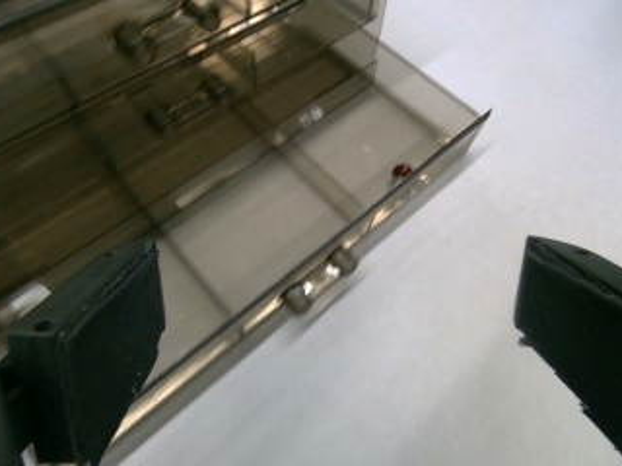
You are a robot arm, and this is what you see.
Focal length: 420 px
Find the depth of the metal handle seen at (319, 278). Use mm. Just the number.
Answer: 172
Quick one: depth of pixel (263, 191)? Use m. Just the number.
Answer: 0.206
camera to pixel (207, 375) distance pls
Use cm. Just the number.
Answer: 16.5
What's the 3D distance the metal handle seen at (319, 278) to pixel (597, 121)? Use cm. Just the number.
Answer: 19.1
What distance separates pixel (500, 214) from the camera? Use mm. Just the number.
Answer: 208
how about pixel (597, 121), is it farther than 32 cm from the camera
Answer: no
